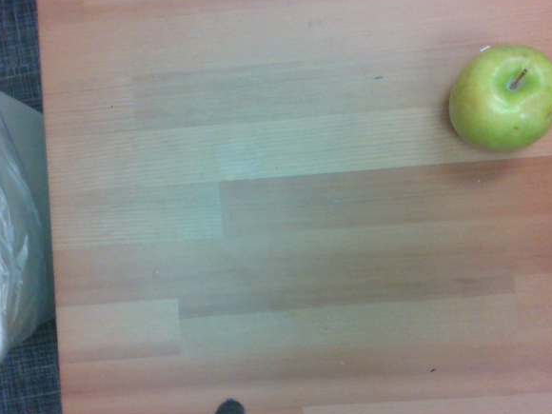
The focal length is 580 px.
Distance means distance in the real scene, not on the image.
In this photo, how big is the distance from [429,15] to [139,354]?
33.9 centimetres

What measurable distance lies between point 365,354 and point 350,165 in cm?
14.2

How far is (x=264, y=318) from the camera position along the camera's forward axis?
437 mm

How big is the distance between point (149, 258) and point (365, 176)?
0.578 ft

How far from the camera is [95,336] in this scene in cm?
44.0

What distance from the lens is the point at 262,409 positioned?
435mm

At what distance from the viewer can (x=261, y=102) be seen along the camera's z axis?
443 millimetres

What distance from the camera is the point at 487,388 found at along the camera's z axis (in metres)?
0.432

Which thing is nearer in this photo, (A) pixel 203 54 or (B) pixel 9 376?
(A) pixel 203 54

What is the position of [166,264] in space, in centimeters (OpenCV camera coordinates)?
(-8.4, 4.4, 44.1)

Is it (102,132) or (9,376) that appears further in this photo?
(9,376)

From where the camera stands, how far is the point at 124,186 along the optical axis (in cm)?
44.3

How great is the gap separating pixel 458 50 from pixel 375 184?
11.9 cm

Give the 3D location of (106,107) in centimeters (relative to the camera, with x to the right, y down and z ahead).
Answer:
(-13.1, -7.7, 44.6)

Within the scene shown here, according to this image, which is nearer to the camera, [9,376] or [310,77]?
[310,77]

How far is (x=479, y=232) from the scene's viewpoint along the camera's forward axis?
1.430ft

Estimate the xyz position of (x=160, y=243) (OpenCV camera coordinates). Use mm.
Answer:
(-89, 28, 441)

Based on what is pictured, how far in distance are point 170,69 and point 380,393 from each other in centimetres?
29.2

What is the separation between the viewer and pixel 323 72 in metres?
0.443

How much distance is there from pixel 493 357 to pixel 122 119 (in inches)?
13.04

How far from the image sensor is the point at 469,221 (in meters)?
0.436
